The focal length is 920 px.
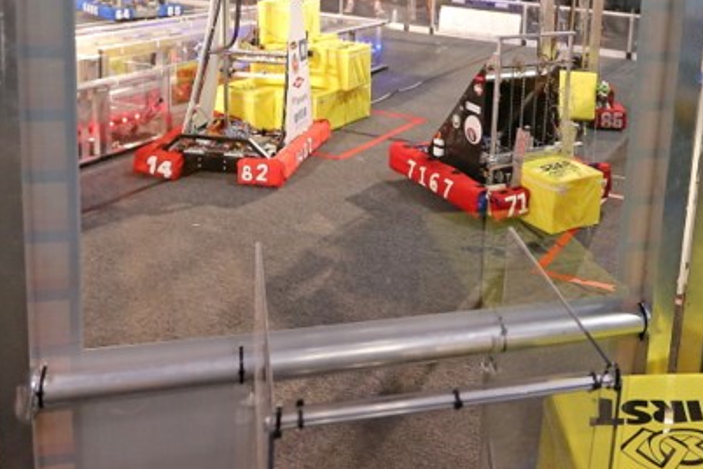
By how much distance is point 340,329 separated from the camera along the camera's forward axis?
2.16 meters

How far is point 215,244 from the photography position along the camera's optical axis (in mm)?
5666

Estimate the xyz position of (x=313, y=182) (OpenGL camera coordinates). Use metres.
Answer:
(-0.26, 0.38, -6.83)

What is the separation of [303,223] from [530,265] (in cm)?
383

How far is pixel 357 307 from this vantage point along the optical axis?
4815 mm

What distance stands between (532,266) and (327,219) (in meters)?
3.88

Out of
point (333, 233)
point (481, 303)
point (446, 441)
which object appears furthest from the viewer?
point (333, 233)

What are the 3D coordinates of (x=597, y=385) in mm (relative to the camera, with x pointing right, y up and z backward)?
(522, -325, -1943)

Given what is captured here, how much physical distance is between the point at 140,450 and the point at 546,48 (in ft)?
19.1

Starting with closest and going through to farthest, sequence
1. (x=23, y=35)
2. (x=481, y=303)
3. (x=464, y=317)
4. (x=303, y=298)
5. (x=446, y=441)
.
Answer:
(x=23, y=35)
(x=464, y=317)
(x=481, y=303)
(x=446, y=441)
(x=303, y=298)

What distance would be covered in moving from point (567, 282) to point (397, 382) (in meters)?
1.69

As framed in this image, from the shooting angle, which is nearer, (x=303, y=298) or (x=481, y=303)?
(x=481, y=303)

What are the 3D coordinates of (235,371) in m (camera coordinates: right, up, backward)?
(-0.22, -0.27, -1.98)

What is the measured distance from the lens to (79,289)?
83.4 inches

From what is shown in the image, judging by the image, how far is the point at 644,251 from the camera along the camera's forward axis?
2.55 m

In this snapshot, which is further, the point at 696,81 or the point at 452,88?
the point at 452,88

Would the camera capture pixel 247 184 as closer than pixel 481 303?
No

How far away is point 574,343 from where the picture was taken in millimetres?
2177

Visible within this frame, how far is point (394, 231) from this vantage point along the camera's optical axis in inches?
232

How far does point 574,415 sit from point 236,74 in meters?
6.29

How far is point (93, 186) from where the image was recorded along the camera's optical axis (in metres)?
6.81

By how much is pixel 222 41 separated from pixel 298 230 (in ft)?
6.34

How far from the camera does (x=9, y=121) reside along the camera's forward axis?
1.83 metres
